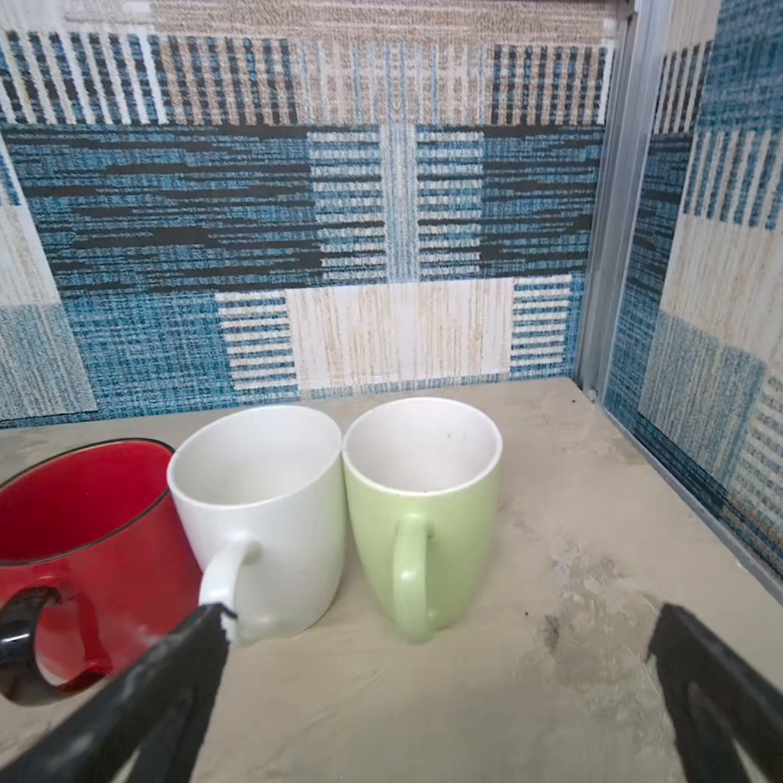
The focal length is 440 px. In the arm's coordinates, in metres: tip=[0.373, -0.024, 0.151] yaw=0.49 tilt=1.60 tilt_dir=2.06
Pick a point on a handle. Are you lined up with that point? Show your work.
Handle: at (415, 621)
Going straight down, the gripper lands: below the image
Offset right in the image ≈ -0.008 m
Offset up in the image ≈ 0.054 m
Image right, in the arm's axes = (cos(yaw), sin(yaw)) = (cos(0.49), sin(0.49)) = (0.882, 0.471)
Image up, in the arm's axes = (-sin(yaw), cos(yaw)) = (-0.471, 0.882)
Move = offset right × image right + offset up × image up = -0.008 × (0.882, 0.471) + 0.054 × (-0.471, 0.882) = (-0.032, 0.044) m
New position = tip + move = (0.373, -0.024) + (-0.032, 0.044) = (0.341, 0.020) m
Length of the move = √((-0.032)² + 0.044²) = 0.054 m
Lined up (within 0.02 m)? 0.054 ≥ 0.02, so no
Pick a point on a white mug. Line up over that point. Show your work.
White mug: at (258, 468)
Going straight down, the gripper lands: below the image
Offset right in the image ≈ -0.103 m
Offset up in the image ≈ 0.150 m
Image right, in the arm's axes = (cos(yaw), sin(yaw)) = (cos(0.49), sin(0.49)) = (0.882, 0.471)
Image up, in the arm's axes = (-sin(yaw), cos(yaw)) = (-0.471, 0.882)
Move = offset right × image right + offset up × image up = -0.103 × (0.882, 0.471) + 0.150 × (-0.471, 0.882) = (-0.161, 0.084) m
New position = tip + move = (0.373, -0.024) + (-0.161, 0.084) = (0.212, 0.060) m
Length of the move = √((-0.161)² + 0.084²) = 0.182 m
Lined up before the move (within 0.02 m)? 0.182 ≥ 0.02, so no
